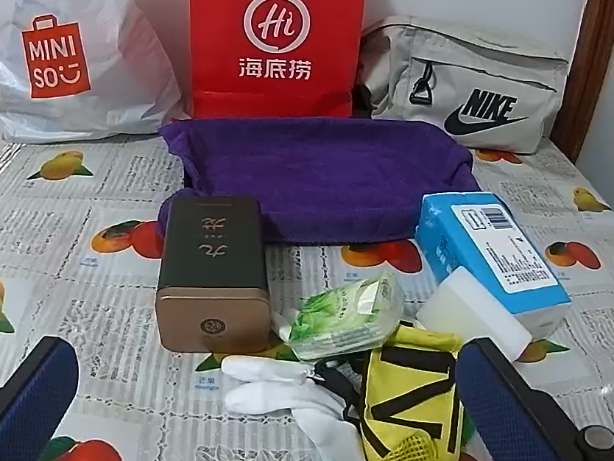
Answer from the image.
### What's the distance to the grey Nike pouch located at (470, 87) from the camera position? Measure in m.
0.587m

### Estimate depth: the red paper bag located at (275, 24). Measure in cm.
54.9cm

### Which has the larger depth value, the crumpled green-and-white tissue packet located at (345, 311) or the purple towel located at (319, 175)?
The purple towel

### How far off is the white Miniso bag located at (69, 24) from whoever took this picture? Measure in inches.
17.8in

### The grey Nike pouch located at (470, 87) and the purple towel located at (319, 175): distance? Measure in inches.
10.6in

